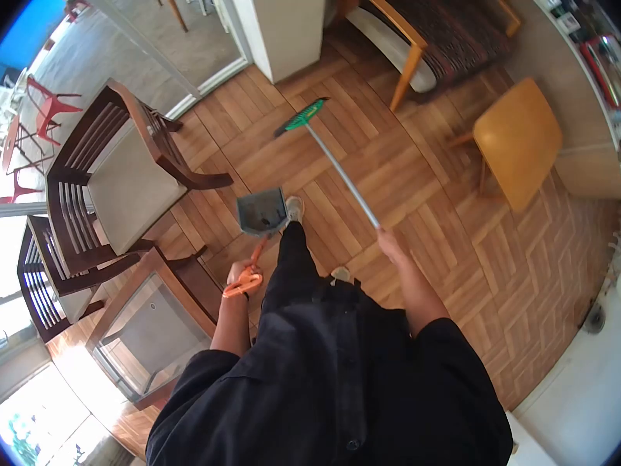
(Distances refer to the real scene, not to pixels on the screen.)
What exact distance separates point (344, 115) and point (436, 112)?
0.704 metres

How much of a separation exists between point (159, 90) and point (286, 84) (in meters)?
0.955

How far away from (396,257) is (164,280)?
0.859m

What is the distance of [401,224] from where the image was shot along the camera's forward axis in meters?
1.420

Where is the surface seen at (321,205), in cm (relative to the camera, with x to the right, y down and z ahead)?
(6.5, -16.0, 138.0)

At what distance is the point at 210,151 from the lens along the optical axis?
135.0cm

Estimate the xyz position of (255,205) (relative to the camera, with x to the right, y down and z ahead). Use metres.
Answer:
(-0.283, -0.142, 1.205)

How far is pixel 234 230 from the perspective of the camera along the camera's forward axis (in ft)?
4.649

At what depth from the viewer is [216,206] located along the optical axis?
4.591ft

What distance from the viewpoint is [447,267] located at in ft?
4.691

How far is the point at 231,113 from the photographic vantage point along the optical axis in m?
1.309

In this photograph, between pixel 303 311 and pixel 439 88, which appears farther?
pixel 439 88

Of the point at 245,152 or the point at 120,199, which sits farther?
the point at 245,152

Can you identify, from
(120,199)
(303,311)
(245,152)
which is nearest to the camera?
(303,311)

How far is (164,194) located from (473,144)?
1.929m

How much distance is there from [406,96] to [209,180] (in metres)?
1.347

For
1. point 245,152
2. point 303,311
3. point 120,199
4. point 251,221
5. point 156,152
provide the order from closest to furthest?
1. point 303,311
2. point 156,152
3. point 120,199
4. point 251,221
5. point 245,152

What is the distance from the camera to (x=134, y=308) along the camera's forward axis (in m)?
1.494

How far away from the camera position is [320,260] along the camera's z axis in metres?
1.399

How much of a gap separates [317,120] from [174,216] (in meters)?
1.092

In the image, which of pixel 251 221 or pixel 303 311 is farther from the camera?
pixel 251 221

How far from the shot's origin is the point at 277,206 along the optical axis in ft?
3.979

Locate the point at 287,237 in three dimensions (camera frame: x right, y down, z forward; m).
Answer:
(-0.114, 0.024, 1.188)
